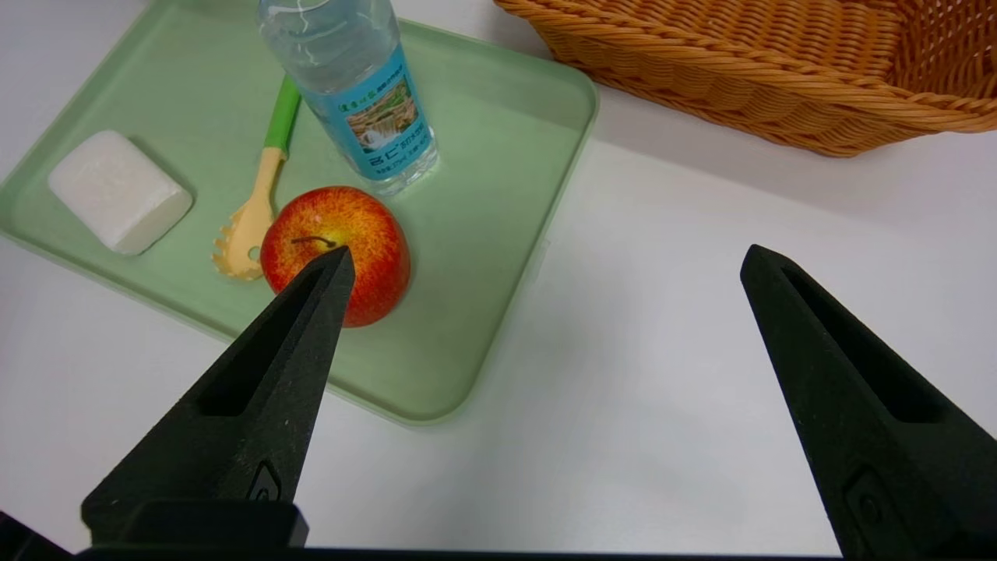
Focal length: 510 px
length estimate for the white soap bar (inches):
3.4
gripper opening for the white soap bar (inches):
2.3
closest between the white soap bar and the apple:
apple
